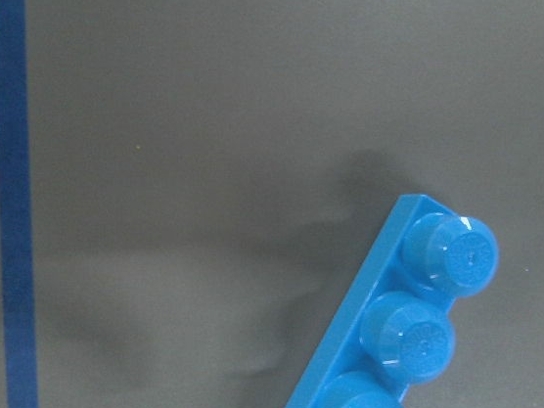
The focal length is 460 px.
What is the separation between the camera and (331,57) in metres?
0.179

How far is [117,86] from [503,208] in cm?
16.4

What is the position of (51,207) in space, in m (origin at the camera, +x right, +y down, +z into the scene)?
(-0.078, 0.001, 0.164)

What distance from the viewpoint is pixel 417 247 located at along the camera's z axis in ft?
0.526

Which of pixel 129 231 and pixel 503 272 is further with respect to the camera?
pixel 503 272

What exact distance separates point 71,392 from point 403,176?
0.151 meters

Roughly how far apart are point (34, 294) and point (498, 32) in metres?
0.210

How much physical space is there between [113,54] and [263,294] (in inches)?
4.13

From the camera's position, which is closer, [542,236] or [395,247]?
[395,247]

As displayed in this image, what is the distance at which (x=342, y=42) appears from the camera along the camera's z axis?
0.589ft

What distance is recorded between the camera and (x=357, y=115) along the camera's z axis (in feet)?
0.595

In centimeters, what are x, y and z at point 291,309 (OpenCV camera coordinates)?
(0.8, 4.2, 17.9)

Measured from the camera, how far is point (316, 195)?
0.590 feet

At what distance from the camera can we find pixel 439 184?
0.188m

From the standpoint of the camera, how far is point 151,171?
0.556 feet

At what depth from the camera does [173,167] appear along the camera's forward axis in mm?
171

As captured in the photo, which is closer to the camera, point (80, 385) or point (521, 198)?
point (80, 385)

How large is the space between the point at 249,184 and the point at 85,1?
0.087 metres

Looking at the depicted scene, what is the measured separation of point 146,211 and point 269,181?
47 millimetres

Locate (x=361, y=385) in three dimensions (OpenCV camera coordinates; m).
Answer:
(0.031, 0.062, 0.155)

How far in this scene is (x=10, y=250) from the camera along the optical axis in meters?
0.162
